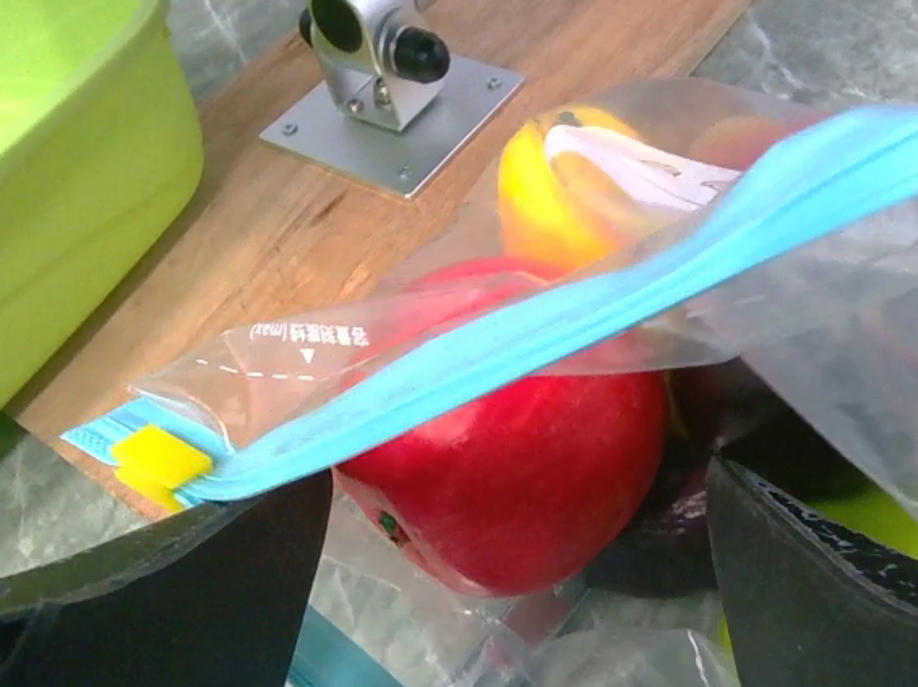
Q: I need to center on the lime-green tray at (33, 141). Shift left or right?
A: The lime-green tray at (33, 141)? left.
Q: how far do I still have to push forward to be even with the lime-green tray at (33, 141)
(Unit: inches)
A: Around 4.9 inches forward.
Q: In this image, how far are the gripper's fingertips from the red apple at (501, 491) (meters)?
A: Around 0.007 meters, I'd say.
